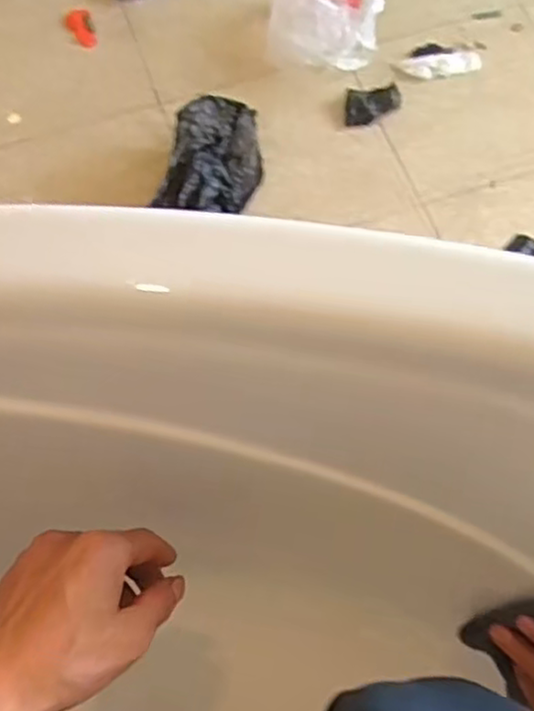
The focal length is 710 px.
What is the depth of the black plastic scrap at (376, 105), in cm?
105.2
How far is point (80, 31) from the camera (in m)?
1.113
